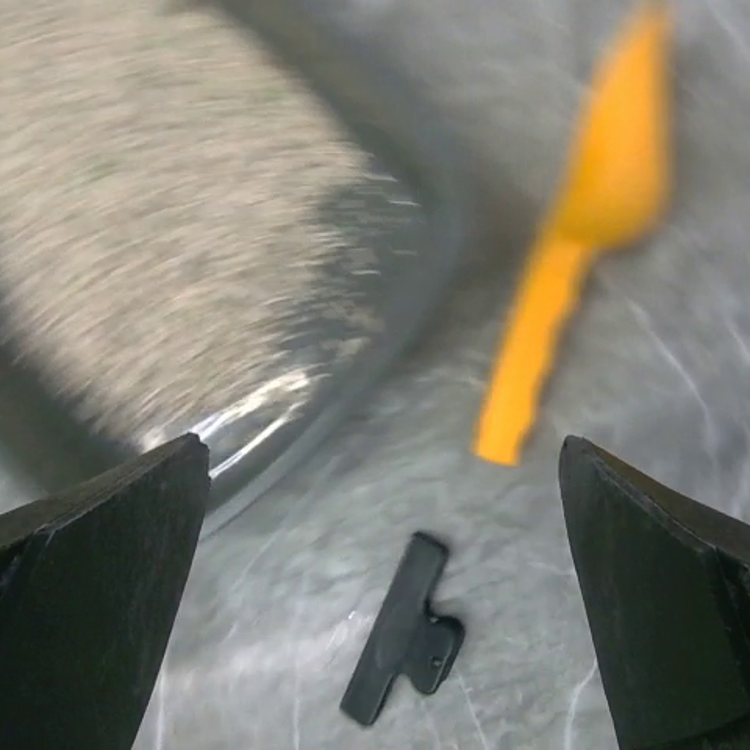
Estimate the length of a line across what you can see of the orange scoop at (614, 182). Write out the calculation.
Actual size ≈ 24.7 cm
Opposite edges: (511, 464), (670, 30)
Size in pixels = √((670 - 511)² + (464 - 30)²) = 462 px
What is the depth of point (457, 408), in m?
0.325
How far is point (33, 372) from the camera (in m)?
0.345
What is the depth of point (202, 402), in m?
0.334
